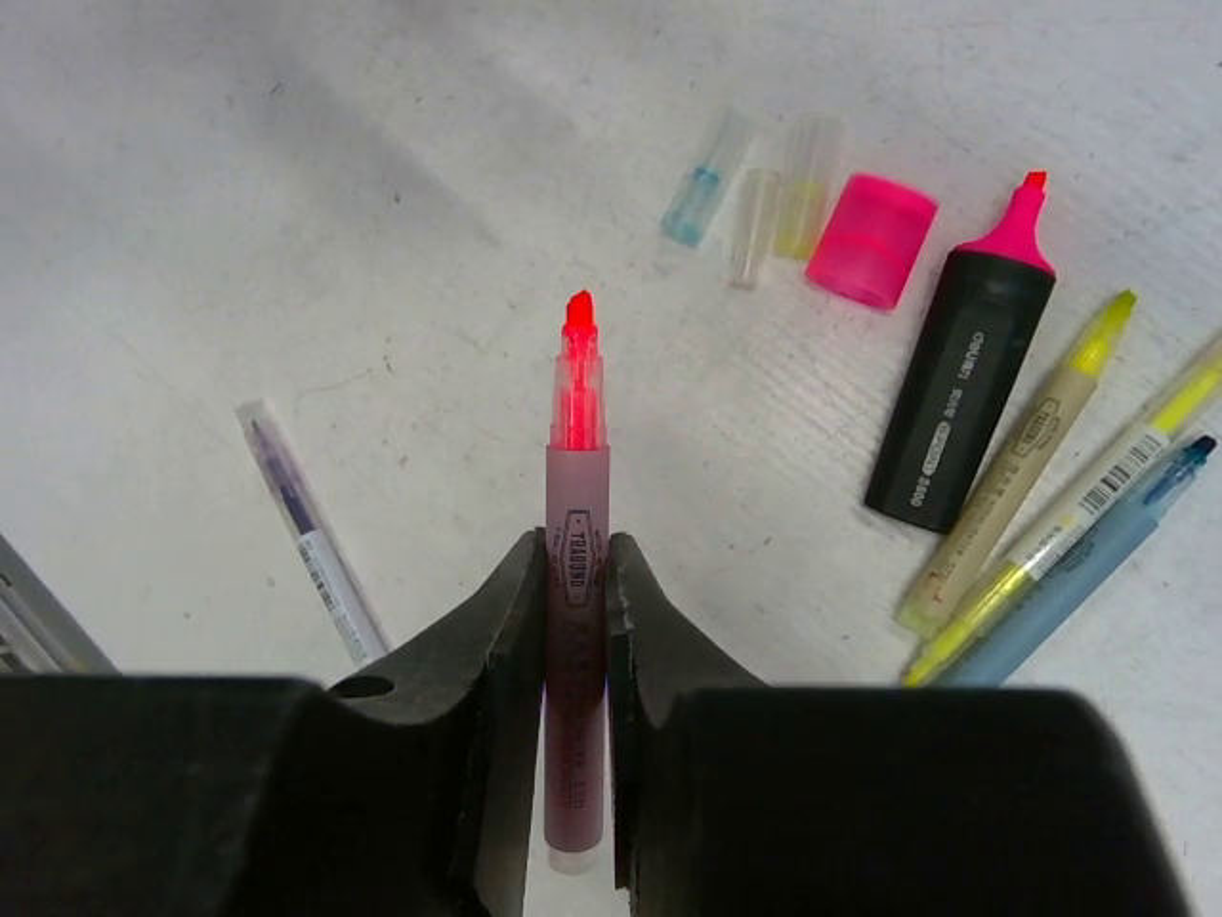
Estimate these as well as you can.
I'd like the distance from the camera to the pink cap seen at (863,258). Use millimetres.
Roughly 202 millimetres.
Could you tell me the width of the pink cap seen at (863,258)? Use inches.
1.0 inches, roughly.
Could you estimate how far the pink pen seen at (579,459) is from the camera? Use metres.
It's roughly 0.125 metres from the lens.
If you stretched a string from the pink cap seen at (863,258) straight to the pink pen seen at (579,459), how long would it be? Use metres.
I get 0.120 metres.
